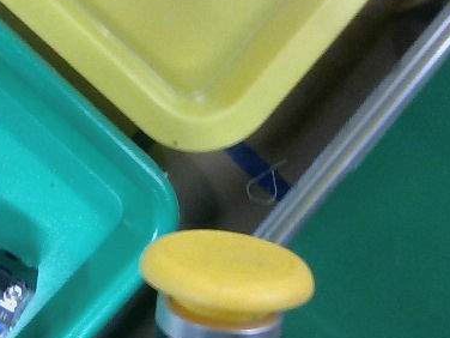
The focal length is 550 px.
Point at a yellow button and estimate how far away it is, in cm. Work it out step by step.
Pixel: (227, 276)
Opposite edges: (141, 265), (312, 290)
Apparent size = √((312 − 141)² + (290 − 265)²) = 173 px
Actual size ≈ 4.1 cm
Distance from the camera = focal length × actual size / apparent size = 550 × 4.1 / 173 = 13.0 cm
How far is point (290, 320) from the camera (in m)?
0.21
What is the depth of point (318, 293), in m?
0.21
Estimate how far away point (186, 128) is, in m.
0.23
